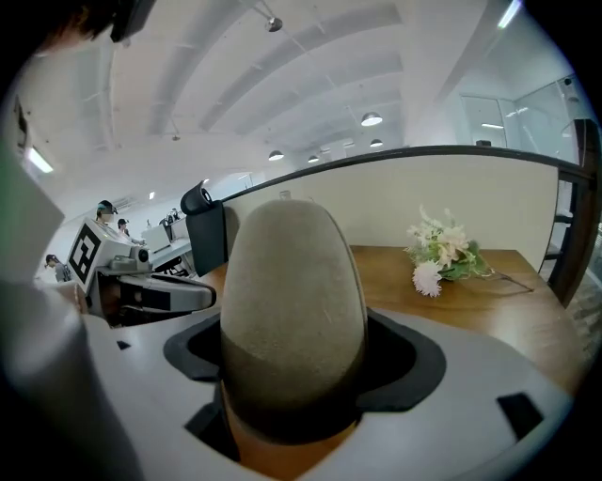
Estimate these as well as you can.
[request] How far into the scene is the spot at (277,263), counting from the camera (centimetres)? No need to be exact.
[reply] 8 centimetres.
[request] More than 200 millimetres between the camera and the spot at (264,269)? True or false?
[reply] False.
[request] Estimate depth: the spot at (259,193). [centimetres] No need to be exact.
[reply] 62 centimetres.
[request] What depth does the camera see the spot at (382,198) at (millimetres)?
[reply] 369 millimetres.
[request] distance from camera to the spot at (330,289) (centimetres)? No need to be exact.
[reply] 7 centimetres.
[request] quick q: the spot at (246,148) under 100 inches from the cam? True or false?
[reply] False.
